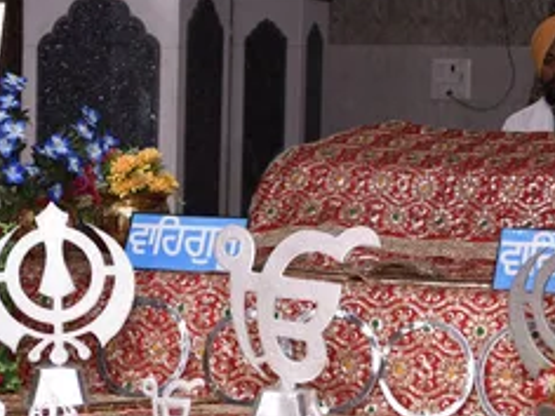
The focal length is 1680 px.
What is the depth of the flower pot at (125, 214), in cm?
508.6
